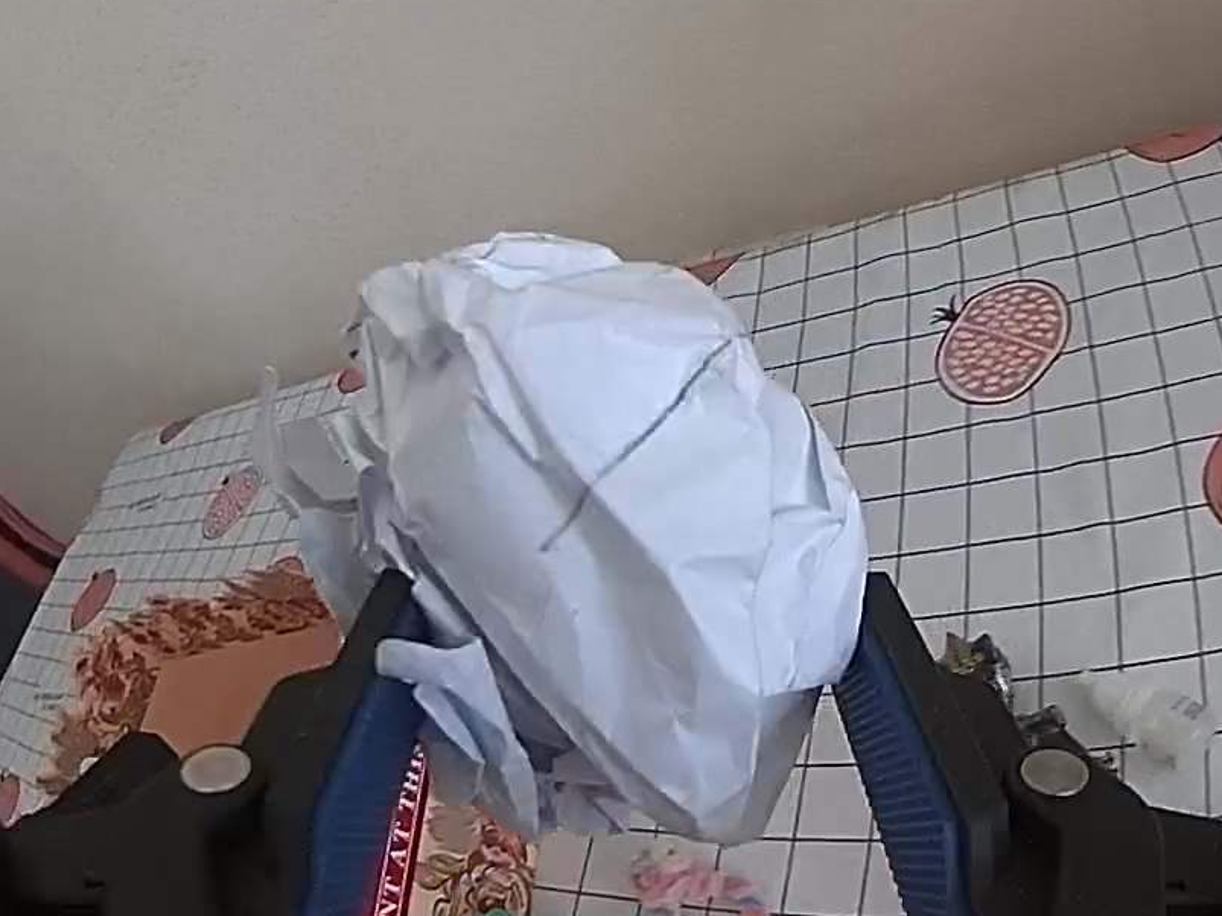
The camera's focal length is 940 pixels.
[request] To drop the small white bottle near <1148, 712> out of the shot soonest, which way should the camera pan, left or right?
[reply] left
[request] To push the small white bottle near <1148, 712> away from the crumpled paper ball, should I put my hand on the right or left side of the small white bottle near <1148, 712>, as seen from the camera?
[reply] left
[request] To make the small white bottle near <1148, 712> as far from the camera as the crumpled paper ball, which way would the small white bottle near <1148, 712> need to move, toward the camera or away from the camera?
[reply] toward the camera
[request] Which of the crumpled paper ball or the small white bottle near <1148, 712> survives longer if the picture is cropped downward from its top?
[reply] the small white bottle
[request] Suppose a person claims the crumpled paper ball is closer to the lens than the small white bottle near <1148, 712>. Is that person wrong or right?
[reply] right
